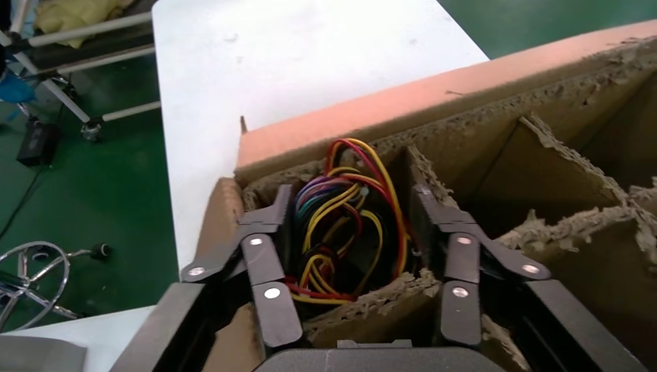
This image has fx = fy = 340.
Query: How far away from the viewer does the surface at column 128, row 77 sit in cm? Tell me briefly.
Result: I'd say 171.4 centimeters.
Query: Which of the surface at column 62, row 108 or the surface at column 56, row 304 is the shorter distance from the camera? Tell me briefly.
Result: The surface at column 56, row 304 is closer to the camera.
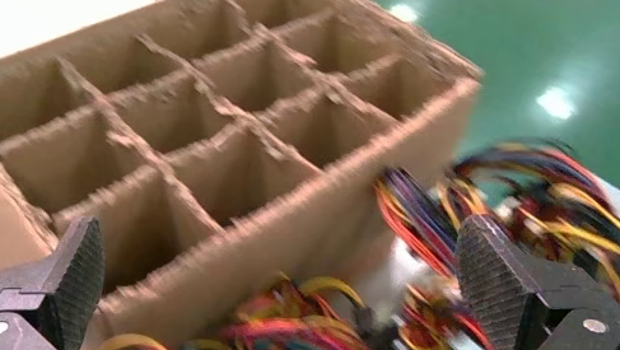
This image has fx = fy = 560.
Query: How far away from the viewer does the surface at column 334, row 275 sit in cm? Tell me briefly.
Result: I'd say 45.6 centimeters.
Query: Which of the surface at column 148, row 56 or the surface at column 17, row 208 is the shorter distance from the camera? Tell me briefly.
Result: The surface at column 17, row 208 is closer to the camera.
